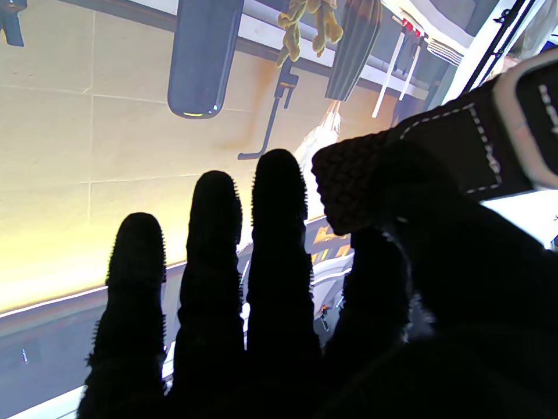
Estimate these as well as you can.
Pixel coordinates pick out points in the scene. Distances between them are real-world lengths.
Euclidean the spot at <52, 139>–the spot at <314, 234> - 688 mm
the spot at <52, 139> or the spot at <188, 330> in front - The spot at <188, 330>
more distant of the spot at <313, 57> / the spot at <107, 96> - The spot at <313, 57>
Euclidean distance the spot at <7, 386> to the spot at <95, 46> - 451 mm
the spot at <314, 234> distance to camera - 896 mm
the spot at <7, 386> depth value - 402 mm
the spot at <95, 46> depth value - 297 mm
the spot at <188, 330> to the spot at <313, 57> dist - 528 mm
